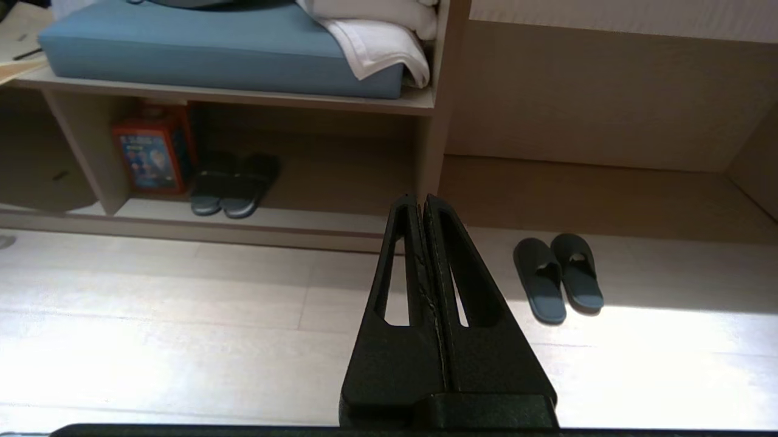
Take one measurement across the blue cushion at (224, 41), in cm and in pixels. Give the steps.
True size ~ 56.5 cm
Edge pixels: (43, 31), (340, 49)
Apparent size = sqrt((340 - 43)**2 + (49 - 31)**2) = 298 px
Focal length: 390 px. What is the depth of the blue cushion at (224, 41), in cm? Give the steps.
Distance from the camera = focal length * true size / apparent size = 390 * 56.5 / 298 = 73.9 cm
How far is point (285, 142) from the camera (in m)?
1.296
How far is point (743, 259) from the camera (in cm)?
112.3
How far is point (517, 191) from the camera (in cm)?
130.4
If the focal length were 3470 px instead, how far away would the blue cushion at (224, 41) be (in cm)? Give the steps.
Distance from the camera = focal length * true size / apparent size = 3470 * 56.5 / 298 = 657.9 cm
